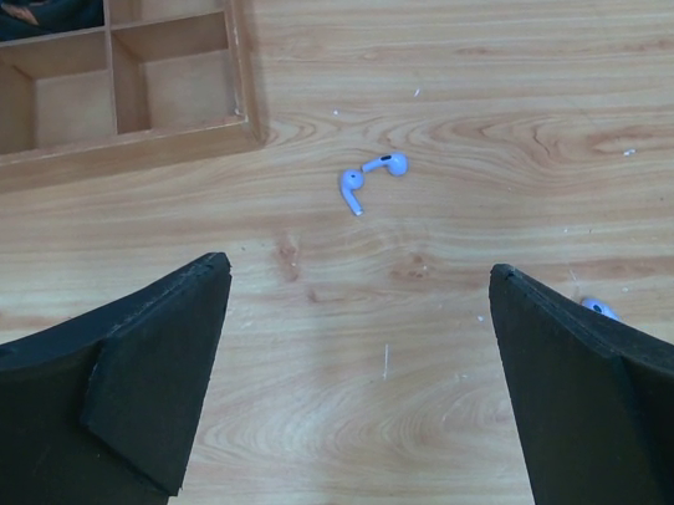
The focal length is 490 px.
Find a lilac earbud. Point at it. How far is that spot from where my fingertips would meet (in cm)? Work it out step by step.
Where the fingertips would meet: at (355, 271), depth ≈ 14.9 cm
Lilac earbud: at (352, 180), depth ≈ 35.1 cm
Forward = object depth - fingertip depth = 35.1 - 14.9 = 20.2 cm
Right of the fingertips ≈ -0.3 cm
Down from the fingertips ≈ -4.0 cm
Straight-line distance = √(forward² + right² + down²) = √(20.2² + (-0.3)² + (-4.0)²) = 20.6 cm
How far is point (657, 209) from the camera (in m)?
0.350
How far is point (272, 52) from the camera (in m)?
0.385
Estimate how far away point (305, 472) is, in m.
0.310
